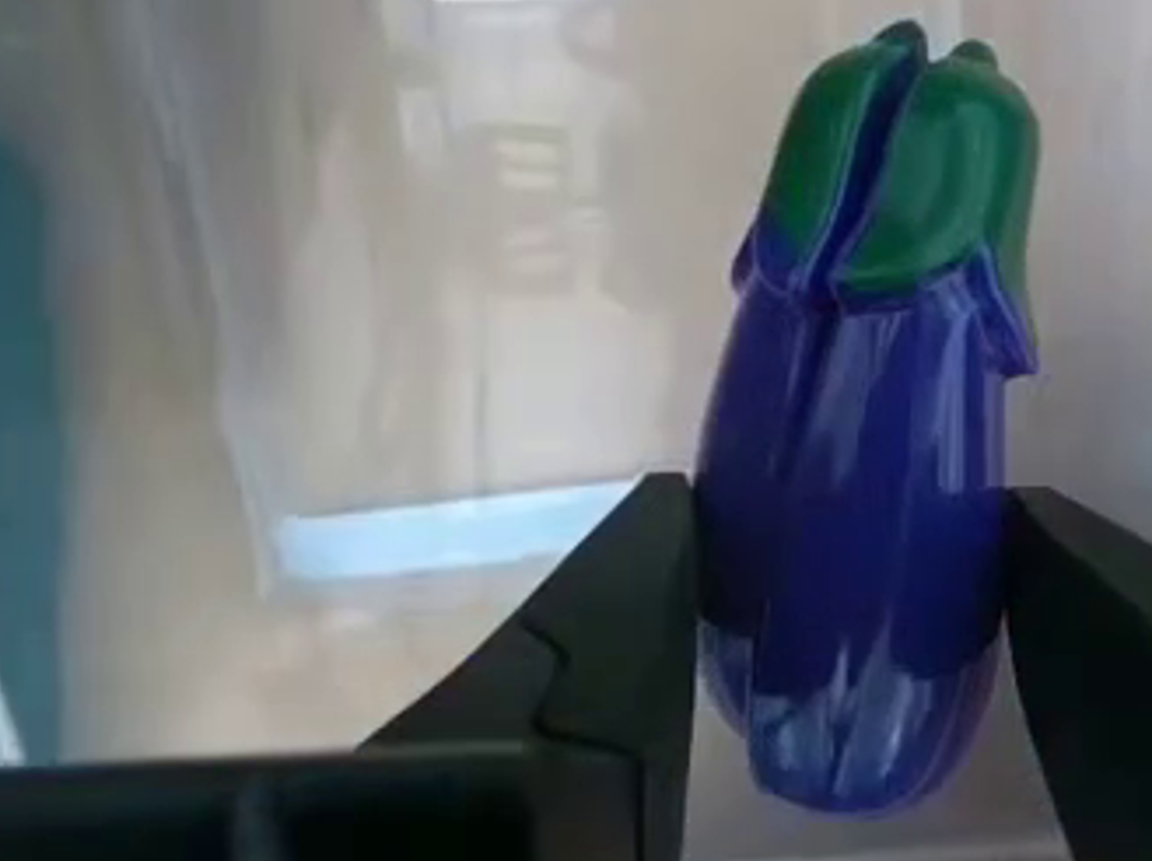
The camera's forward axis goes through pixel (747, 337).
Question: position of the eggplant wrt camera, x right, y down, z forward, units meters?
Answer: [0.012, -0.001, 0.093]

